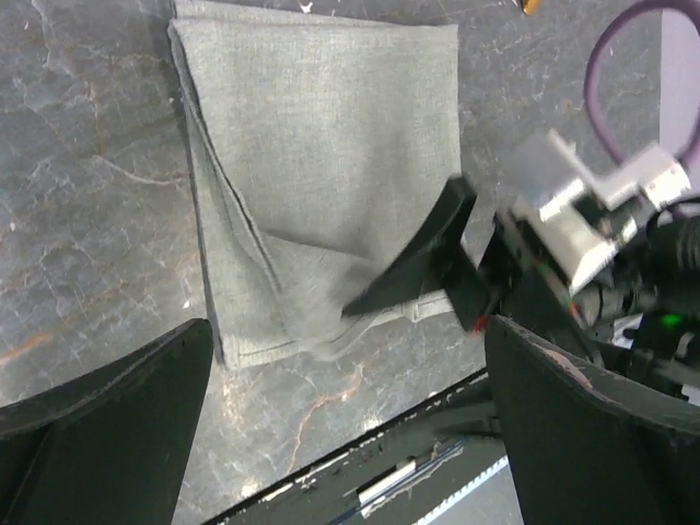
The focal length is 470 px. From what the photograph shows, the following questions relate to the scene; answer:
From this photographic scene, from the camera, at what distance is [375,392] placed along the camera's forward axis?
0.424 meters

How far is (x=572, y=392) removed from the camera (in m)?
0.088

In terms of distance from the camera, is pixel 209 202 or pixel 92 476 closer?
pixel 92 476

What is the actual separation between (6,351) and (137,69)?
0.583ft

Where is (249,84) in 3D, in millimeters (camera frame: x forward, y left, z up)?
(323, 68, 122)

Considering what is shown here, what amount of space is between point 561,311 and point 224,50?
260mm

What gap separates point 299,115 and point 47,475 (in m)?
0.313

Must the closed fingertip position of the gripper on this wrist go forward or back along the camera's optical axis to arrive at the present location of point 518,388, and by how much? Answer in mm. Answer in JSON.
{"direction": "back", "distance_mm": 33}

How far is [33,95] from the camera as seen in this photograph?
0.254 metres

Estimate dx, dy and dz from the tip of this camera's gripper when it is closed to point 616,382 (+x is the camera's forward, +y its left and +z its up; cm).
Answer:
(-6.0, -5.2, -0.4)

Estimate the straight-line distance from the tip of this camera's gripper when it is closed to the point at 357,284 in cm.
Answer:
24.6

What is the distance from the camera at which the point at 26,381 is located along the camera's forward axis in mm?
267

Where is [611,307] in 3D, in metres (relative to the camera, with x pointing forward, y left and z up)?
(0.267, -0.149, -0.026)

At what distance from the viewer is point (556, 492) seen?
0.095 metres

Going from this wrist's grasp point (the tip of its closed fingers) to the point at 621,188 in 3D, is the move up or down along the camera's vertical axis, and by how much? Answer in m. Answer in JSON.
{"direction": "up", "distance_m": 0.051}

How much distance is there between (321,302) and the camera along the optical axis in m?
0.377

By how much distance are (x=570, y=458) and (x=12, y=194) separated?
11.30 inches

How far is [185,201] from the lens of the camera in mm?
307

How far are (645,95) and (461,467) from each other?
572 mm

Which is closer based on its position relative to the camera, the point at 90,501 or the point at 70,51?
the point at 90,501

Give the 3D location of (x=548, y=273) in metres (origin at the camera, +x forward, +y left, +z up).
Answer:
(0.244, -0.103, -0.006)

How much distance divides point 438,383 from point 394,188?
20.2cm

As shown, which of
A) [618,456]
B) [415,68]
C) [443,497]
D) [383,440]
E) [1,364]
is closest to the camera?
[618,456]

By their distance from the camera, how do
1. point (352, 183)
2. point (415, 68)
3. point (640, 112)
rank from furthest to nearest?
point (640, 112)
point (415, 68)
point (352, 183)

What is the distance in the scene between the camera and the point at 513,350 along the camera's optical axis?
0.392ft

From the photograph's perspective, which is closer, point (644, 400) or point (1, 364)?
point (644, 400)

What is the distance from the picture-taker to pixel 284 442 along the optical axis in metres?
0.374
